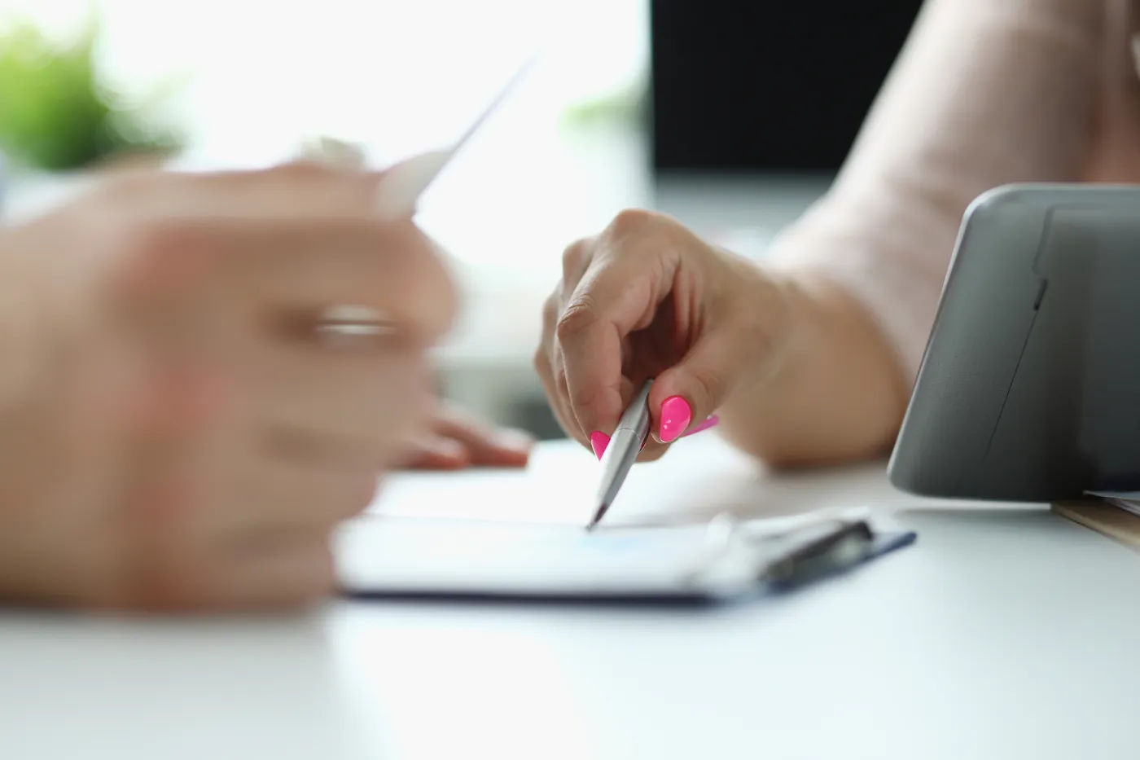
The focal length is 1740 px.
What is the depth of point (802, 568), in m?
0.617
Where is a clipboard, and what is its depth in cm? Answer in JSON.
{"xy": [596, 561], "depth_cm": 60.9}
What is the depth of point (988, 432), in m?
0.717
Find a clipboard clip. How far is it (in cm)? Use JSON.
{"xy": [786, 552], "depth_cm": 61.4}
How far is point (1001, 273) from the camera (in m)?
0.665
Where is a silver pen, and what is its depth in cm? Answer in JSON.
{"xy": [623, 451], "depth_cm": 67.6}
